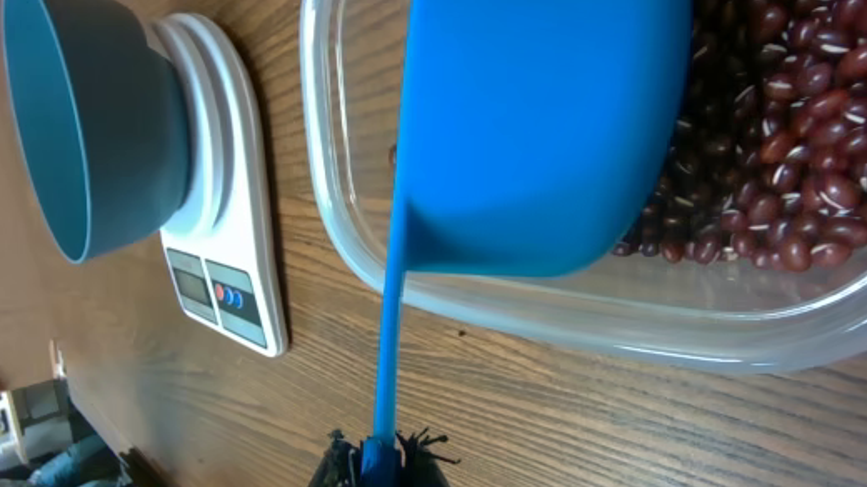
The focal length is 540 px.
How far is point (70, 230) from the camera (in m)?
0.374
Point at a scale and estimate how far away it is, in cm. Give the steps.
Position in the image: (225, 227)
Opposite edges: (190, 13), (231, 338)
Apparent span = √((231 − 190)² + (338 − 13)²) = 328 px
Real span ≈ 21.8 cm
Depth = focal length × real span / apparent span = 540 × 21.8 / 328 = 35.9 cm
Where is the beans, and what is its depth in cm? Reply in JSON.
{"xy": [801, 144], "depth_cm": 11.5}
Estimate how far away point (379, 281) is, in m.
0.169
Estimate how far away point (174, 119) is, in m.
0.304
